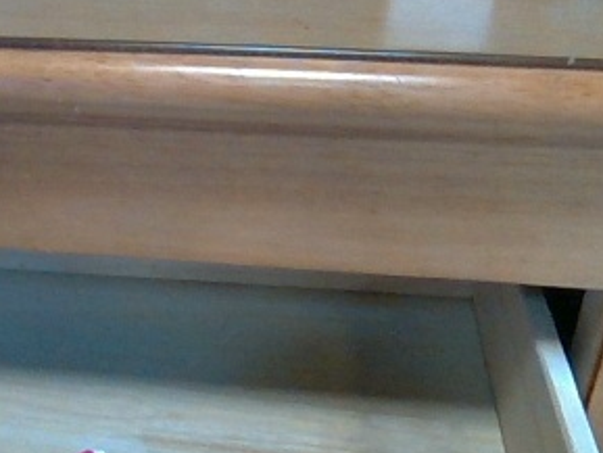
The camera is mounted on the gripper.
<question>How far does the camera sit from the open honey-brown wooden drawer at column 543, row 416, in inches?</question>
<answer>13.9</answer>
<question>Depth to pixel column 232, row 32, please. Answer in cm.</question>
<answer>29.6</answer>
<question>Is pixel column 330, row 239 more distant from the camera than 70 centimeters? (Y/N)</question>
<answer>N</answer>
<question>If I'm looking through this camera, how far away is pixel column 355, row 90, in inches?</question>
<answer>10.9</answer>
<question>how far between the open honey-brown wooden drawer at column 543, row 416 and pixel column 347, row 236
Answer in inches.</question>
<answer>4.5</answer>
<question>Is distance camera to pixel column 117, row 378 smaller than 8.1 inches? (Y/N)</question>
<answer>N</answer>
